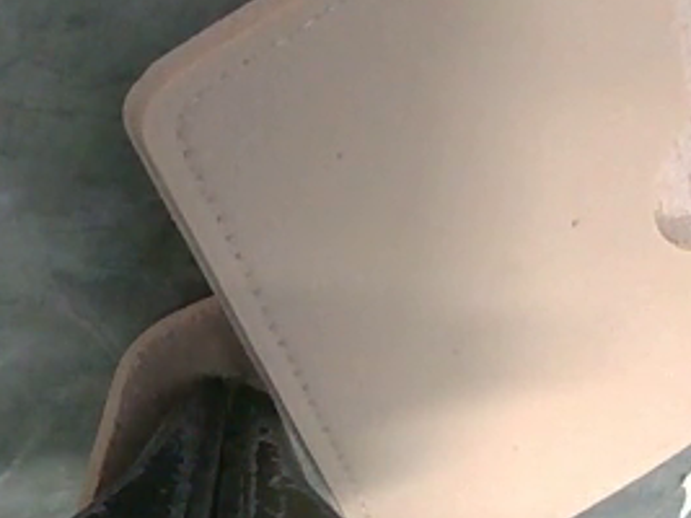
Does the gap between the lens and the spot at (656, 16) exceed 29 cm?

nope

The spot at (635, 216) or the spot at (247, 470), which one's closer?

the spot at (247, 470)

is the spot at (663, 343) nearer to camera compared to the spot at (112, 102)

nope

